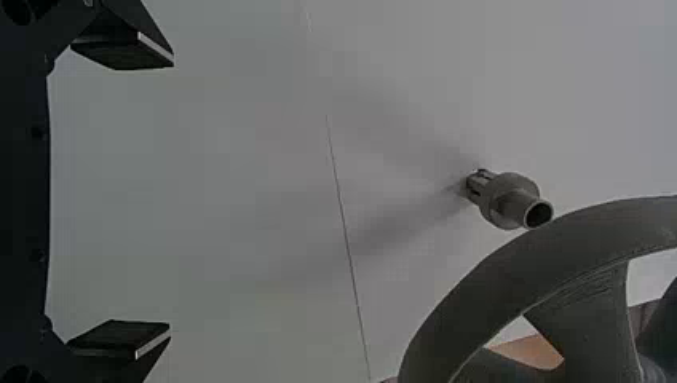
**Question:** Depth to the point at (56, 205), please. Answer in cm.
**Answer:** 39.1 cm

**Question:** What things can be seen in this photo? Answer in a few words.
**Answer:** Gripper jaws, a spoked wheel, a stepped hollow-ended peg, a pale surface

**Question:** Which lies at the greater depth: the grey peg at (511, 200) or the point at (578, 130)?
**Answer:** The point at (578, 130)

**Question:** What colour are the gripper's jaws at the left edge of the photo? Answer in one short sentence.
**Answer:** The gripper's jaws are mostly black.

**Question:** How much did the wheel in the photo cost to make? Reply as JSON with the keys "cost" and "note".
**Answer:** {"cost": null, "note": "The photo can't show what the wheel cost to make."}

